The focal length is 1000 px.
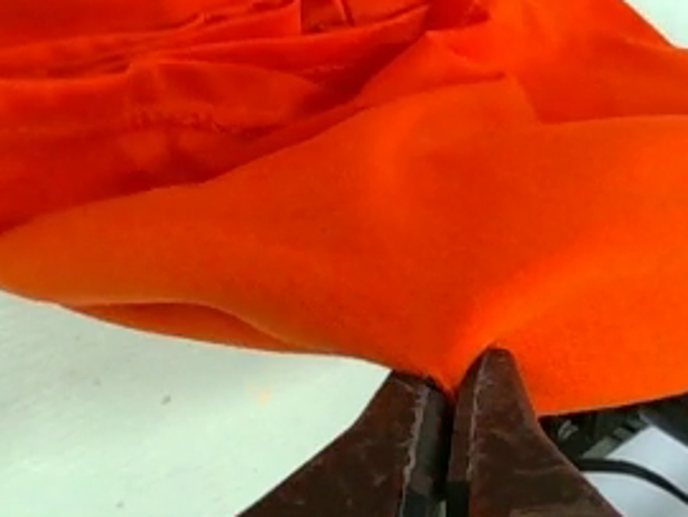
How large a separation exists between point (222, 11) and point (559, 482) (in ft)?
0.637

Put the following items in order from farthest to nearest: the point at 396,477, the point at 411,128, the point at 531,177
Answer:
the point at 411,128 → the point at 531,177 → the point at 396,477

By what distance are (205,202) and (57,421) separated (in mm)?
123

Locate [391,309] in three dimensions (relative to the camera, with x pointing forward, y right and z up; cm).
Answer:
(15.4, 0.8, -0.8)

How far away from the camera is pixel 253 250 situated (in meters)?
0.182

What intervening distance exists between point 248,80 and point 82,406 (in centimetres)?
10.9

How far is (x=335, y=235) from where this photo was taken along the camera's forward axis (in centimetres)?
17.9

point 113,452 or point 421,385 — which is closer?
point 421,385

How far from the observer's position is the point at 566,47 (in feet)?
0.916

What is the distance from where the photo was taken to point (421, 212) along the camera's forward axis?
0.181m

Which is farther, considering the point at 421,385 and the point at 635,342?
the point at 635,342

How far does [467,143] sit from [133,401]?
157 mm

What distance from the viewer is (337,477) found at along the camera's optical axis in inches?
3.73

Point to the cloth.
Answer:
[391,95]

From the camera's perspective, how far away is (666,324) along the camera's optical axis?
7.18 inches

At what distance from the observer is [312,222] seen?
185 mm

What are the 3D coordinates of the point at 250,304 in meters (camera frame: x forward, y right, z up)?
(0.173, -0.015, -0.008)

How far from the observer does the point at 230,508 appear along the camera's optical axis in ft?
1.211
